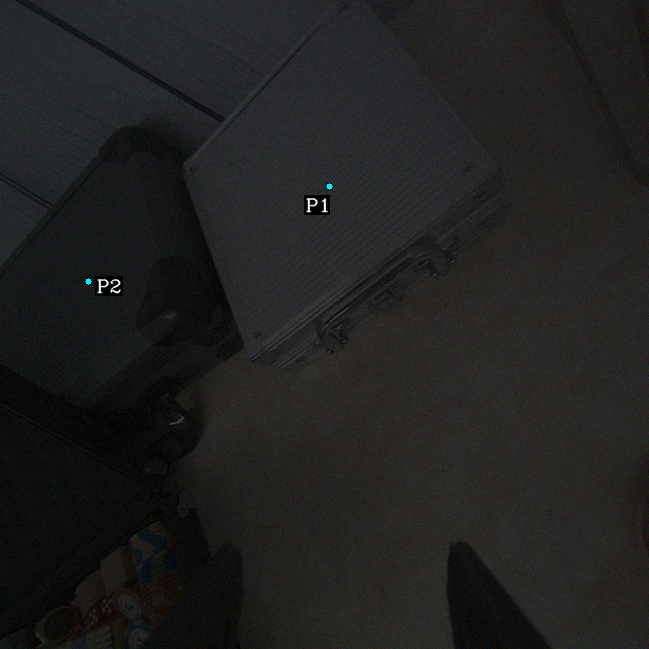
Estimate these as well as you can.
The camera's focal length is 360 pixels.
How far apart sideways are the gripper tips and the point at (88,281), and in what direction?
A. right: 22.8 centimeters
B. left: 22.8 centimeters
B
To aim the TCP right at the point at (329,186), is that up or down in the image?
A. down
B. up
B
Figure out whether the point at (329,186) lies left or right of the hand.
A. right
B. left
B
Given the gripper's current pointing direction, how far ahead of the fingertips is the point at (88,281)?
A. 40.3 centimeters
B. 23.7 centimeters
B
